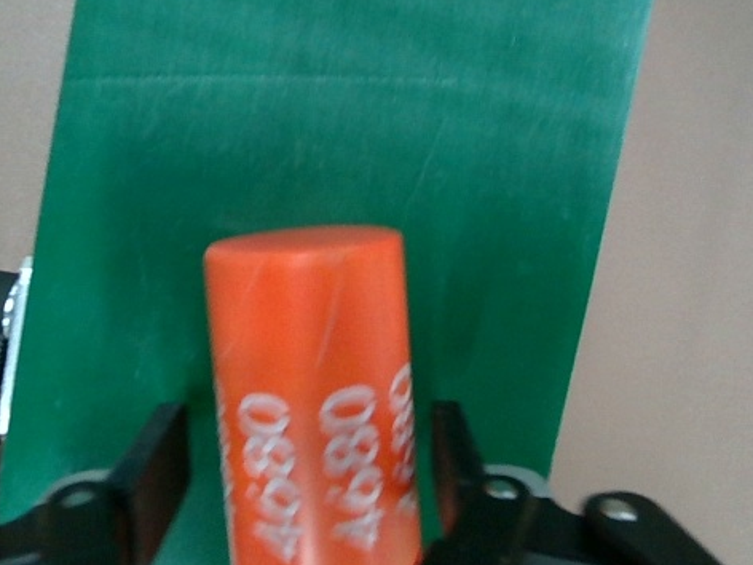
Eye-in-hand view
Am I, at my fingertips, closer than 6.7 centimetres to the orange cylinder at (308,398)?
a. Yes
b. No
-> a
